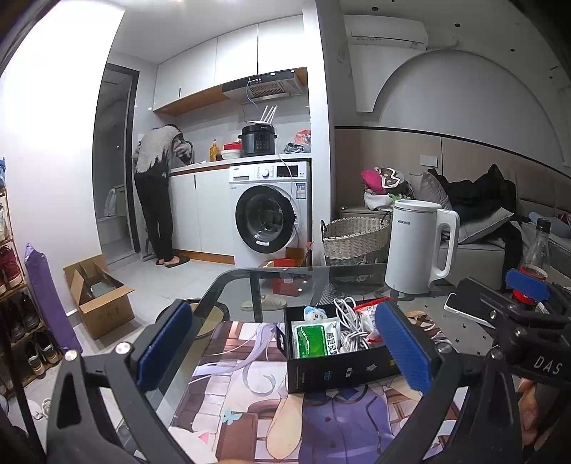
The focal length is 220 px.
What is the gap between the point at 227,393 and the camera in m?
0.238

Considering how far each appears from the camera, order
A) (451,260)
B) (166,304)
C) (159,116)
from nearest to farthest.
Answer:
(451,260), (166,304), (159,116)

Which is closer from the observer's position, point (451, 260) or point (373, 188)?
point (451, 260)

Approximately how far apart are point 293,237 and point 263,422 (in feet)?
4.370

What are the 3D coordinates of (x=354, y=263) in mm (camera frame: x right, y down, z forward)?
(405, 153, 1219)

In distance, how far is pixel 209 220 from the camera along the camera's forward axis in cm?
181.7

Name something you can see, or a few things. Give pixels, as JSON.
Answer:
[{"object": "glass-topped desk", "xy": [271, 281]}]

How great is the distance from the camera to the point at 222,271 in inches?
68.40

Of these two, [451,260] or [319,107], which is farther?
[319,107]

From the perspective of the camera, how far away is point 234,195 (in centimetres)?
156.6

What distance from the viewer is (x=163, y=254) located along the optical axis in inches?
72.85

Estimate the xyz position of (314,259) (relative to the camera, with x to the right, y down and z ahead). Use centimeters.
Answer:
(22.3, 15.8, 156.9)

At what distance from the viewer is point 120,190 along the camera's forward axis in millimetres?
1809

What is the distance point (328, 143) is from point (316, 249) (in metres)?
0.740

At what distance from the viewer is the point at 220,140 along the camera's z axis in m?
2.132

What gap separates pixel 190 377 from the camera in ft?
0.852

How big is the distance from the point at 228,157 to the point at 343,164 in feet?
3.287

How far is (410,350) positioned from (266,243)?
1.461m
